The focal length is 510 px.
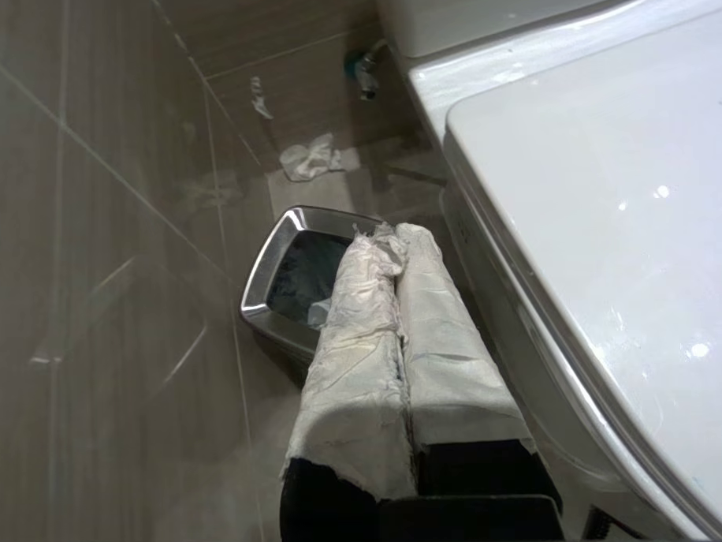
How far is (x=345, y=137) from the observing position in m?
1.01

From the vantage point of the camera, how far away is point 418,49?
1.702 ft

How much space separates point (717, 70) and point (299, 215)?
44.6 centimetres

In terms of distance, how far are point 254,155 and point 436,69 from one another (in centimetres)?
54.1

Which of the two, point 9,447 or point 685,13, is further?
point 685,13

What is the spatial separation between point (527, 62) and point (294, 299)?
0.39m

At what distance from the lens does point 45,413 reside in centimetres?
27.3

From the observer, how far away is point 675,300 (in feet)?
1.22

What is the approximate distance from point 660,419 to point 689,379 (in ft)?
0.11

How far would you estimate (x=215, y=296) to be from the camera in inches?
23.27

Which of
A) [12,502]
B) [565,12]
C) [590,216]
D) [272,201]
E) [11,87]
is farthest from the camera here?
[272,201]

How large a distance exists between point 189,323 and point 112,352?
145mm

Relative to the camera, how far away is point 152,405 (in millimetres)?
384

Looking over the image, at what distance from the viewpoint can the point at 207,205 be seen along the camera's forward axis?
659mm

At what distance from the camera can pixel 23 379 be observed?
10.35 inches

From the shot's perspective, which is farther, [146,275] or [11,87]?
[146,275]

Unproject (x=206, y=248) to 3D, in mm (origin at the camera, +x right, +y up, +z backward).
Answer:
(-186, 27, -608)

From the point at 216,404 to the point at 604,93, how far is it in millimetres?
458

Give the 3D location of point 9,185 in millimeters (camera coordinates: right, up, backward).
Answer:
(-210, 51, -295)

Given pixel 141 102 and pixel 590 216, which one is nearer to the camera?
pixel 590 216

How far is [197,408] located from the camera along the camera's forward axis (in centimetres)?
45.9

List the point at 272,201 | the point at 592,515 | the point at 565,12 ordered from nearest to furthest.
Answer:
the point at 565,12 → the point at 592,515 → the point at 272,201

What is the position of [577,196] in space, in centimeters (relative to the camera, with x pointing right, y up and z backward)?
(17.2, 5.9, -41.5)
